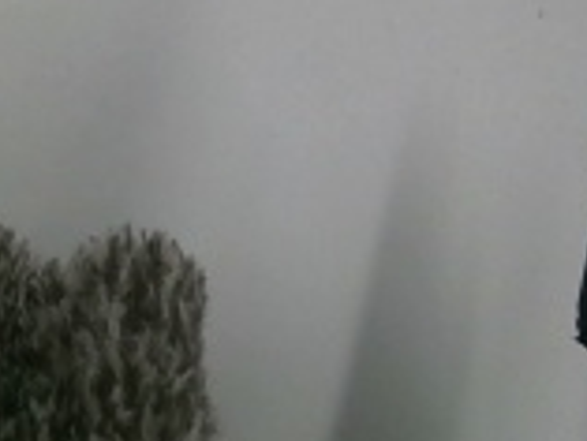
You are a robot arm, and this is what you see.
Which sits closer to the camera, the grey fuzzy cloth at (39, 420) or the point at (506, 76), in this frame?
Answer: The grey fuzzy cloth at (39, 420), it seems.
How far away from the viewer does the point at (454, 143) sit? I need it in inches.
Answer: I'd say 6.2 inches.
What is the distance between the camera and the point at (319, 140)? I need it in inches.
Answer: Depth: 6.0 inches.
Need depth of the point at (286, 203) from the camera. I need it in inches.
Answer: That's 5.8 inches.
